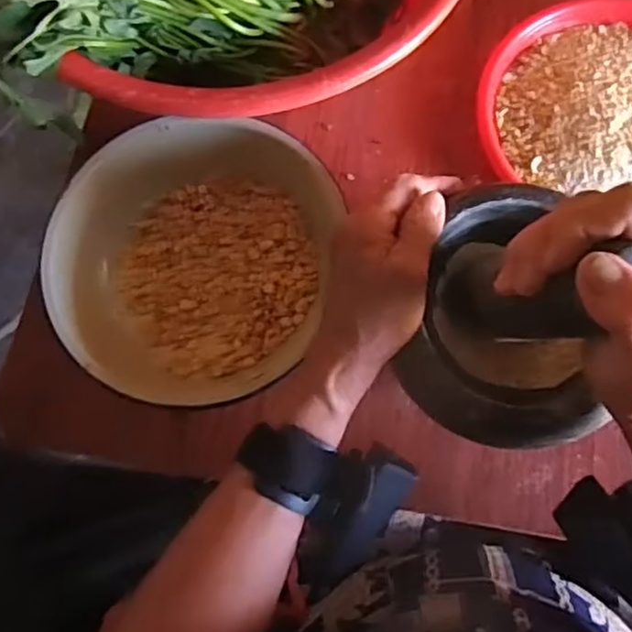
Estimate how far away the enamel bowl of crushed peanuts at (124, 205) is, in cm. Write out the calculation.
Edges: (40, 263), (325, 263)
True size ≈ 18.9 cm
Size in pixels = 325 − 40 = 285 px
Focal length ≈ 670 px
Distance = focal length × true size ÷ size in pixels = 670 × 18.9 ÷ 285 = 44.4 cm
